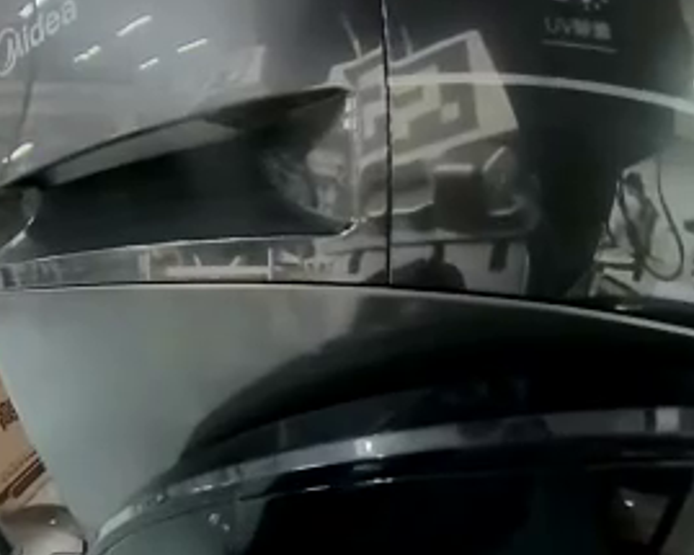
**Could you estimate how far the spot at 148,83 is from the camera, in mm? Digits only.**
94

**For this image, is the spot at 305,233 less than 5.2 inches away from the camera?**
yes

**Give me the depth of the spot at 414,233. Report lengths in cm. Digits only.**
9.1

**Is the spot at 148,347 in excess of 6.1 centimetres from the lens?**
yes

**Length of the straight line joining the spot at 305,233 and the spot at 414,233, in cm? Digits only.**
2.5

